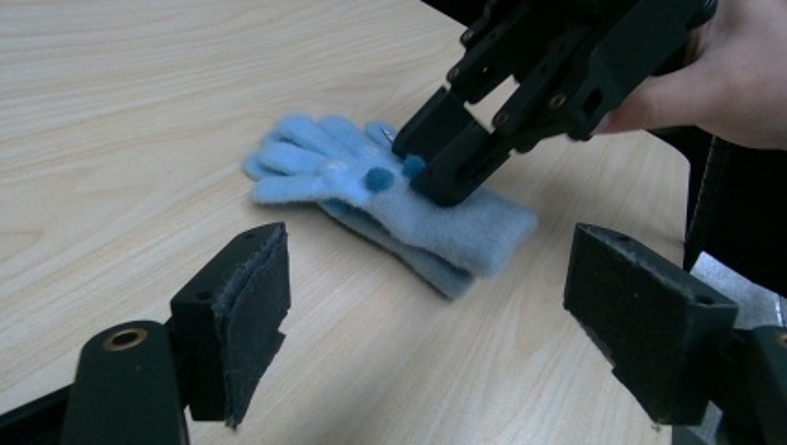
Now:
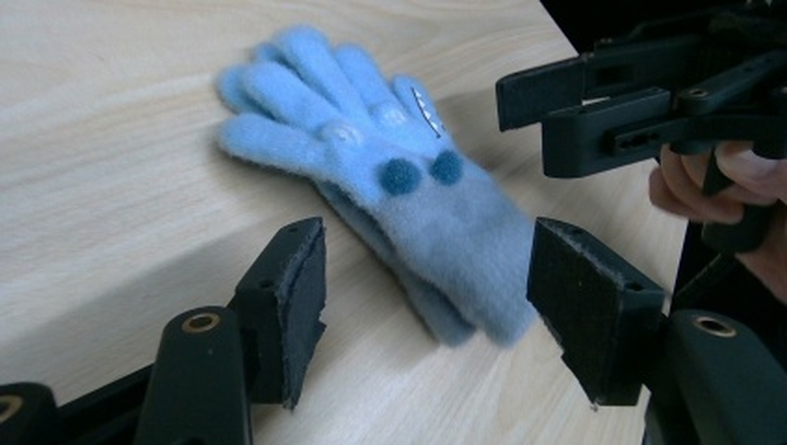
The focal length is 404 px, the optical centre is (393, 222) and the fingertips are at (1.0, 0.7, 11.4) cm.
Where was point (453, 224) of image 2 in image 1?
[428, 203]
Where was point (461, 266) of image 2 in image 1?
[439, 228]
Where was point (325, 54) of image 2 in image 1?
[311, 126]
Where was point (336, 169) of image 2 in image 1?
[333, 187]
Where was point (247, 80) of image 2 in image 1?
[262, 156]
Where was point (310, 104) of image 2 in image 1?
[307, 158]
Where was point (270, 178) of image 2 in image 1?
[294, 215]
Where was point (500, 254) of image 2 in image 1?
[469, 215]
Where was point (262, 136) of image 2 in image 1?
[280, 185]
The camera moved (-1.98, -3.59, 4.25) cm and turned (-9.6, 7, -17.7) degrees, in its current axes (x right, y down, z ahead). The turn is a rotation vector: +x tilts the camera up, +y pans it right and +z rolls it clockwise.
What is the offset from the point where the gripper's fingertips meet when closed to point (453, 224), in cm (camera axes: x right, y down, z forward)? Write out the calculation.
Match in image 1: (428, 203)
Lens distortion: small
With the camera's turn undone = (428, 203) rotated by (9.6, -7, 17.7) degrees = (394, 139)
Parallax in y = 139 − 224 = -85 px
Pixels from centre = 139 − 222 = -83 px
Depth = (focal length × move down − pixels from centre × move ahead) ÷ parallax = (404 × (-3.59) − (-83) × 4.25) ÷ (-85) = (-1450.36 − (-352.75)) ÷ (-85) = -1097.61 ÷ (-85) = 12.9 cm
Right of the camera = (x − centre x) × depth ÷ focal length = (453 − 393) × 12.9 ÷ 404 = 1.9 cm
Down from the camera = (y − centre y) × depth ÷ focal length = (224 − 222) × 12.9 ÷ 404 = 0.1 cm
Offset = (right, down, depth) − fingertips = (1.9, 0.1, 12.9) − (1.0, 0.7, 11.4) = (0.9, -0.6, 1.5) cm
Between the fingers? no
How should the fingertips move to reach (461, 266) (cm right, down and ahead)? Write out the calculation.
Match in image 1: (439, 228)
Lens distortion: small
With the camera's turn undone = (439, 228) rotated by (9.6, -7, 17.7) degrees = (397, 167)
Parallax in y = 167 − 266 = -99 px
Pixels from centre = 167 − 222 = -55 px
Depth = (focal length × move down − pixels from centre × move ahead) ÷ parallax = (404 × (-3.59) − (-55) × 4.25) ÷ (-99) = (-1450.36 − (-233.75)) ÷ (-99) = -1216.61 ÷ (-99) = 12.3 cm
Right of the camera = (x − centre x) × depth ÷ focal length = (461 − 393) × 12.3 ÷ 404 = 2.1 cm
Down from the camera = (y − centre y) × depth ÷ focal length = (266 − 222) × 12.3 ÷ 404 = 1.3 cm
Offset = (right, down, depth) − fingertips = (2.1, 1.3, 12.3) − (1.0, 0.7, 11.4) = (1.1, 0.6, 0.9) cm
Between the fingers? maybe
